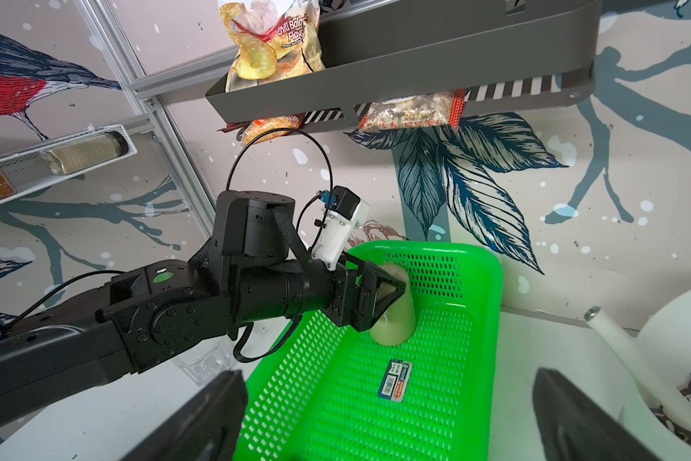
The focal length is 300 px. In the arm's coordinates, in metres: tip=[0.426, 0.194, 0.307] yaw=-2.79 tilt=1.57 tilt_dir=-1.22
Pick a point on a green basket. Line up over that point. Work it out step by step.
Green basket: pixel (320, 433)
Where the gripper would land: below the image
Error right in the image: about -0.135 m
Error up in the image: about 0.159 m
Image right, in the arm's axes = (cos(yaw), sin(yaw)) = (cos(-2.79), sin(-2.79)) = (-0.939, -0.344)
Image up, in the arm's axes = (-sin(yaw), cos(yaw)) = (0.344, -0.939)
Move = error right * image right + error up * image up = -0.135 * (-0.939, -0.344) + 0.159 * (0.344, -0.939) = (0.181, -0.103) m
Target = tip + move = (0.426, 0.194) + (0.181, -0.103) = (0.607, 0.091) m
Distance to move = sqrt(0.181^2 + (-0.103)^2) = 0.208 m
Already lined up (within 0.02 m)? 0.208 >= 0.02, so no
